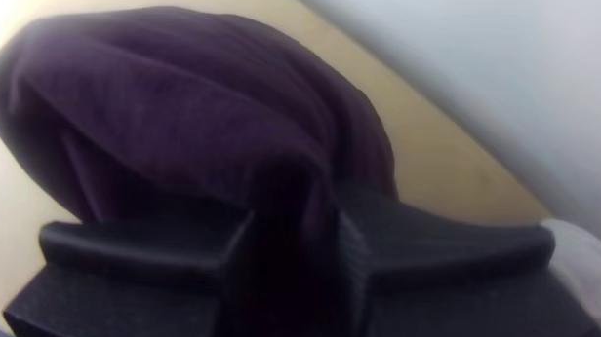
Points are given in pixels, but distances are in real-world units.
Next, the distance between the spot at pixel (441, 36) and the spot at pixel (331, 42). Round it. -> Approximately 18 centimeters
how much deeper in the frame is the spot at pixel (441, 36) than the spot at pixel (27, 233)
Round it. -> Approximately 18 centimeters
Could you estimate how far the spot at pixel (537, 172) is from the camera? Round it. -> Approximately 48 centimeters
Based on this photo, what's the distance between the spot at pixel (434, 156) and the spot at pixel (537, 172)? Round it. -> Approximately 26 centimeters
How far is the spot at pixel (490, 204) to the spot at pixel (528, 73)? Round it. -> Approximately 19 centimeters
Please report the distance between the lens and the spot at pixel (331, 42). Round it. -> Approximately 42 centimeters
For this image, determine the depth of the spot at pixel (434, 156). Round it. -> Approximately 39 centimeters
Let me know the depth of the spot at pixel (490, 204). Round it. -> Approximately 38 centimeters
